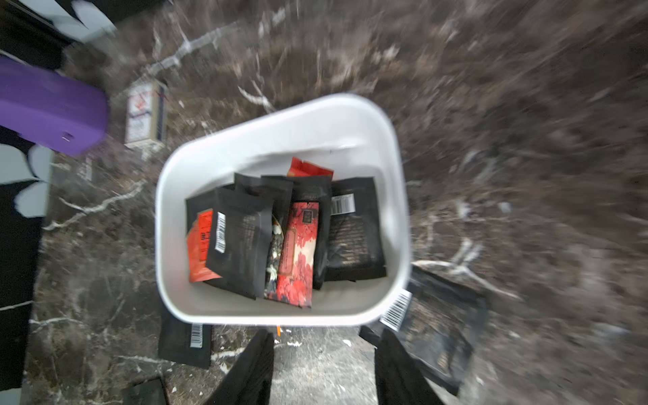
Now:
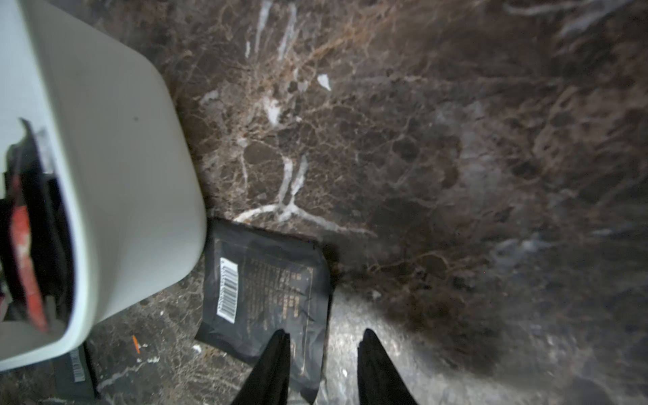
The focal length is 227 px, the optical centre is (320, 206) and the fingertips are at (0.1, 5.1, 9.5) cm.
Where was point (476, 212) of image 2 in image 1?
[588, 304]
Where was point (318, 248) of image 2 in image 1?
[482, 298]
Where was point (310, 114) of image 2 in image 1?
[490, 220]
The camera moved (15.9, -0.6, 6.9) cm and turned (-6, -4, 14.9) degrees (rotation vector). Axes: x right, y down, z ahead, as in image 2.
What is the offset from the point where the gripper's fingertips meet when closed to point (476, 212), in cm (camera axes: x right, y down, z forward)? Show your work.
In image 1: (588, 304)
Lens distortion: small
With the camera's turn undone = (588, 304) rotated by (6, 4, -14.9) degrees = (637, 207)
Shift in x = 637 - 476 = 161 px
Pixels from centre = 637 - 320 = 317 px
Depth = (focal length * move right - pixels from centre * move ahead) / shift = (227 * 15.9 - 317 * 6.9) / 161 = (3609.3 - 2187.3) / 161 = 1422 / 161 = 8.8 cm
Right of the camera = (x - centre x) * depth / focal length = (476 - 320) * 8.8 / 227 = 6.0 cm
Down from the camera = (y - centre y) * depth / focal length = (212 - 206) * 8.8 / 227 = 0.2 cm
Offset = (right, down, depth) - fingertips = (6.0, 0.2, 8.8) - (0.1, 5.1, 9.5) = (5.9, -4.9, -0.7) cm
If I closed now, would that point be between the fingertips? no
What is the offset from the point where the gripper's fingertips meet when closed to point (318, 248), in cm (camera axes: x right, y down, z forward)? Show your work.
In image 1: (482, 298)
Lens distortion: small
With the camera's turn undone = (482, 298) rotated by (6, 4, -14.9) degrees = (518, 229)
Shift in x = 518 - 318 = 200 px
Pixels from centre = 518 - 320 = 198 px
Depth = (focal length * move right - pixels from centre * move ahead) / shift = (227 * 15.9 - 198 * 6.9) / 200 = (3609.3 - 1366.2) / 200 = 2243.1 / 200 = 11.2 cm
Right of the camera: about -0.1 cm
Down from the camera: about 1.9 cm
Offset = (right, down, depth) - fingertips = (-0.1, 1.9, 11.2) - (0.1, 5.1, 9.5) = (-0.2, -3.2, 1.7) cm
If I closed now, would that point be between the fingertips? no
